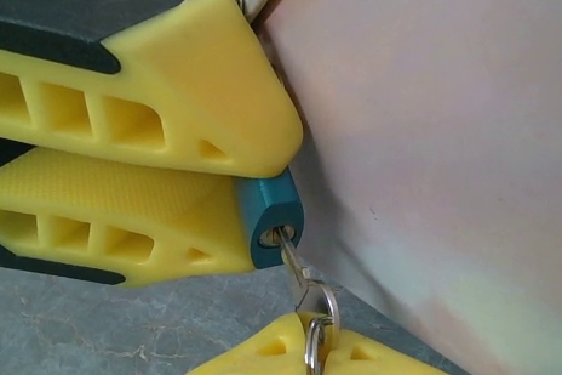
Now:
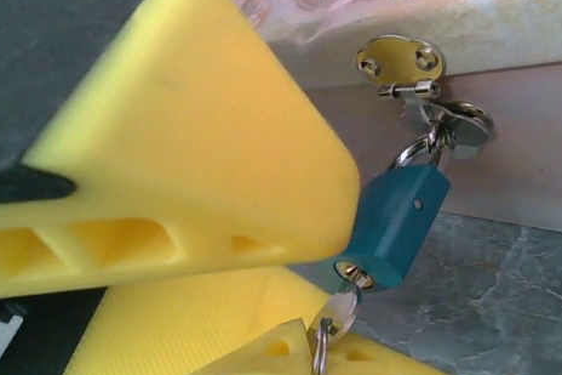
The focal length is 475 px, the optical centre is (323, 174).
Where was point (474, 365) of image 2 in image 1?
out of view
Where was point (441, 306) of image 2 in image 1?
out of view
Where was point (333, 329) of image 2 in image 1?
on the gripper
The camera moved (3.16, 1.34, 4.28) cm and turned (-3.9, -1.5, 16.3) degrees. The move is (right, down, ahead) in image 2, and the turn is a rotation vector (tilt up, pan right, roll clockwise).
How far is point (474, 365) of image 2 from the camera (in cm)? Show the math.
Match in image 1: out of view, so can't triangulate
Estimated depth ≈ 13.0 cm
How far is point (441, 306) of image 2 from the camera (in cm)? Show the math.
Match in image 1: out of view, so can't triangulate
Estimated depth ≈ 14.7 cm
